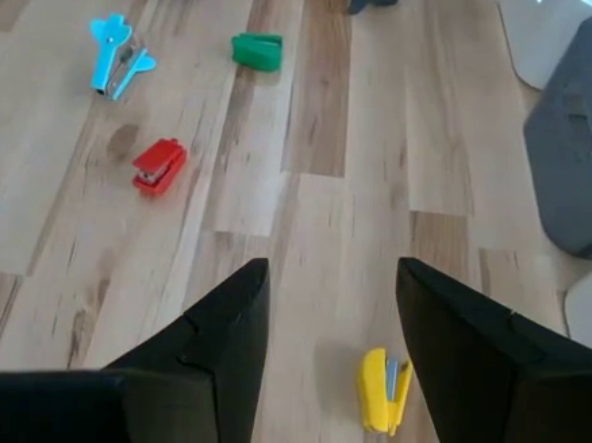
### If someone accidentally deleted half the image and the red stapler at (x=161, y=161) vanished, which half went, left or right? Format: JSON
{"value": "left"}

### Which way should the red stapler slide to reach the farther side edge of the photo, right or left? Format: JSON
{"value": "right"}

